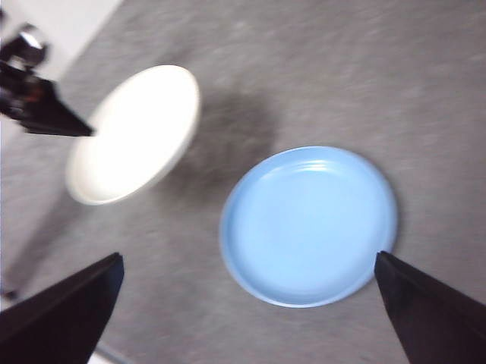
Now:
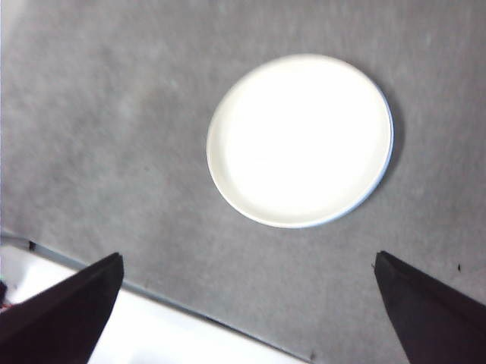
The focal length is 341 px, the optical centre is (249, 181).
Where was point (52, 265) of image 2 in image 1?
hidden
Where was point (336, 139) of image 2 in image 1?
[336, 222]
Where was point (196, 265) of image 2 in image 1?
[182, 337]
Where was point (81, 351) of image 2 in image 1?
on the gripper
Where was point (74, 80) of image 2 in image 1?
hidden
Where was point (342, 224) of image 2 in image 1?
[337, 310]
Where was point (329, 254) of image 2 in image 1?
[321, 342]
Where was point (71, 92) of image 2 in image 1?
hidden
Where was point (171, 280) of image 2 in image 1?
[154, 352]
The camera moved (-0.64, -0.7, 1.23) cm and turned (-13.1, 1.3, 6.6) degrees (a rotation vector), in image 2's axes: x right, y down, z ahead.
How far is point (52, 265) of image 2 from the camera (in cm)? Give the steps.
In image 1: hidden, so can't triangulate
Depth by eye ~ 50.3 cm
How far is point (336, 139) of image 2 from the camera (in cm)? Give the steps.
In image 1: (336, 222)
Lens distortion: small
Corrected for the turn = (336, 222) rotated by (13.1, -1.3, -6.6) degrees = (328, 134)
Shift in x = 328 - 336 = -8 px, too small to triangulate
Depth by eye ~ 38.5 cm
